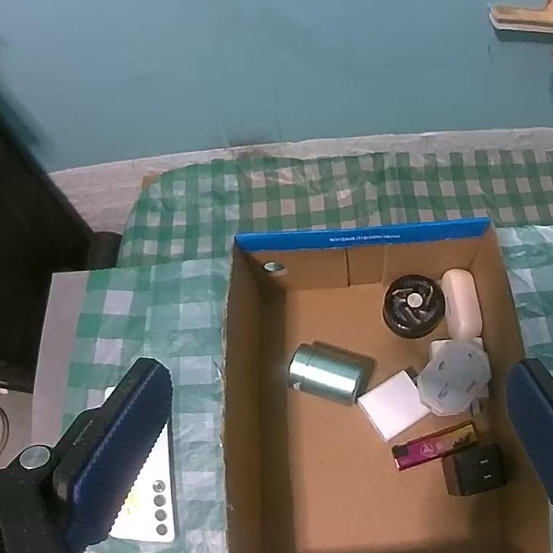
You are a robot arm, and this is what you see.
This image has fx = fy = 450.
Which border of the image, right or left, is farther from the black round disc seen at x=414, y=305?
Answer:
Left
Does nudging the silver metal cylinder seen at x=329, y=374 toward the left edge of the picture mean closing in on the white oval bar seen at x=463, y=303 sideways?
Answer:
No
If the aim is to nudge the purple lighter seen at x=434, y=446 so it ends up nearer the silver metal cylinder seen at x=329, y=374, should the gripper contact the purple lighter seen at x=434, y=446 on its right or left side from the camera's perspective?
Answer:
Right
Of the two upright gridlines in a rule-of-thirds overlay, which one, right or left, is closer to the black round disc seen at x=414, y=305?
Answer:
Right
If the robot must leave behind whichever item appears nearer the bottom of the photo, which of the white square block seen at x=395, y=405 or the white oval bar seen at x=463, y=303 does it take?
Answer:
The white oval bar
